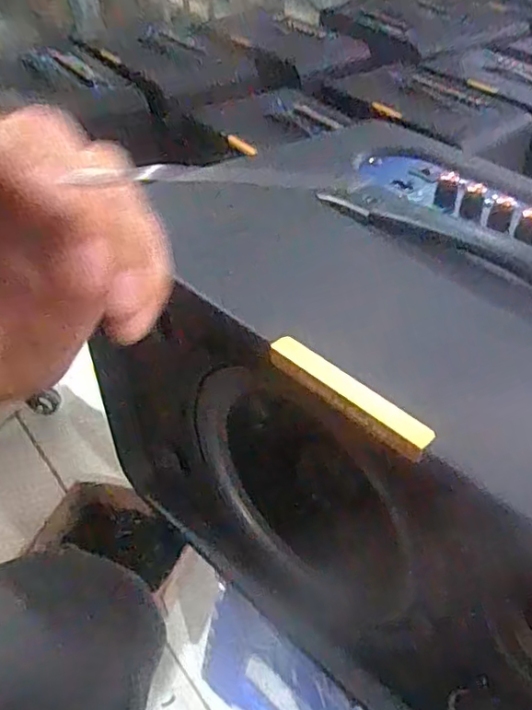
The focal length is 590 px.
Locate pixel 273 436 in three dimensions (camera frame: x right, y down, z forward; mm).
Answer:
(6, 50, 356)

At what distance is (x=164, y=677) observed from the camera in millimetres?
689

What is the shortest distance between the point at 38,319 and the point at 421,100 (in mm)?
1319

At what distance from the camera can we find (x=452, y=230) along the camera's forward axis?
310 mm

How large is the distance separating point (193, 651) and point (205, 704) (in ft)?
0.20

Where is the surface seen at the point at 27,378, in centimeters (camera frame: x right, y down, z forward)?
(-9.1, 1.1, 24.6)

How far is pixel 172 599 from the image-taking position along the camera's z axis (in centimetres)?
73.4

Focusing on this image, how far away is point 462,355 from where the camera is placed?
0.33 meters

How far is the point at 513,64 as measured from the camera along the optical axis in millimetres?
1427

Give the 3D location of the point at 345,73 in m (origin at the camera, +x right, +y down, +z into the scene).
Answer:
(0.218, -0.734, 1.590)

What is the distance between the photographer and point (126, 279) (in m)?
0.18

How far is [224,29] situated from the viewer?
1.67 metres

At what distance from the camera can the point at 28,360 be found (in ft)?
0.79

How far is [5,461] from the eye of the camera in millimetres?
967
